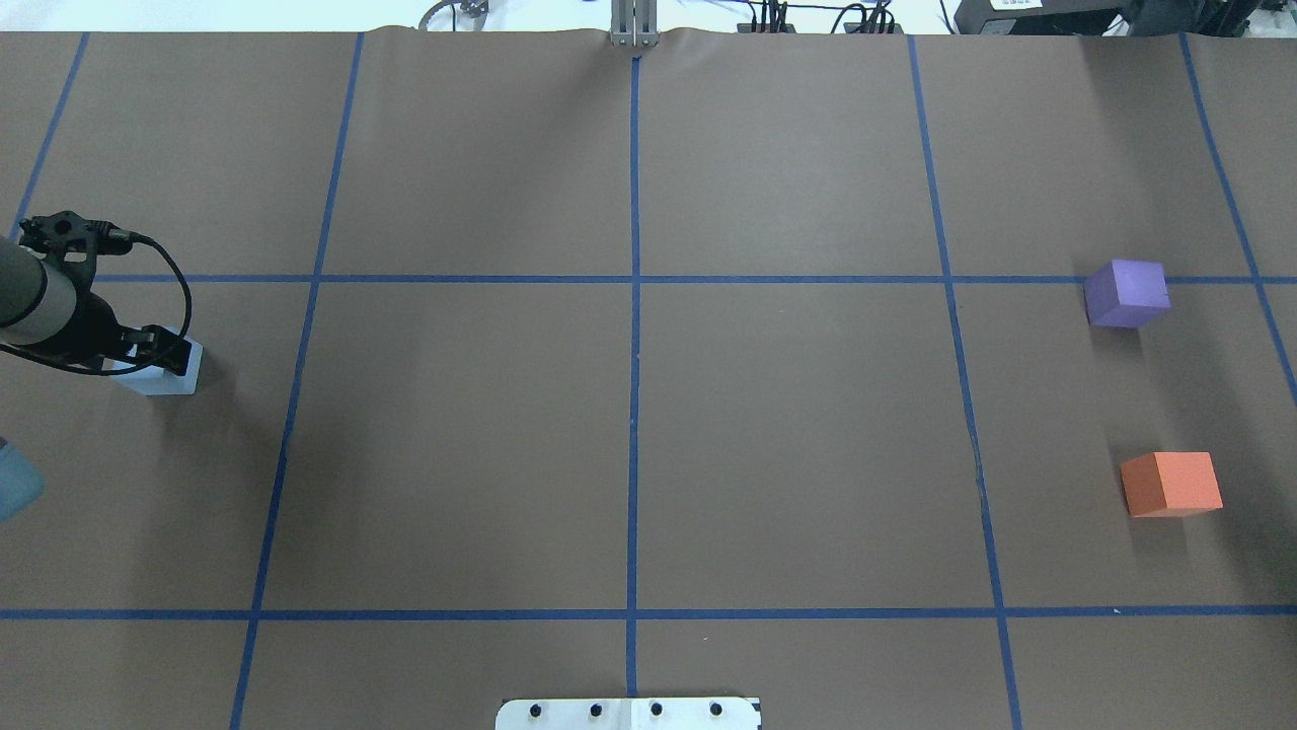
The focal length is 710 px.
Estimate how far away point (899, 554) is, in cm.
78.7
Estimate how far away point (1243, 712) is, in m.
0.734
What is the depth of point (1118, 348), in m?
0.873
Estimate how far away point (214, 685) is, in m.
0.729
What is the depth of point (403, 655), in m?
0.739
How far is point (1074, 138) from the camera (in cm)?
98.6
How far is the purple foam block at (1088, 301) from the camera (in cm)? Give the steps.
Endpoints: (1086, 277), (1091, 325)
Real span ≈ 6.2 cm
Span in the image = √((1091 - 1086)² + (325 - 277)²) = 48 px
Depth = focal length × real span / span in the image = 710 × 6.2 / 48 = 91.7 cm
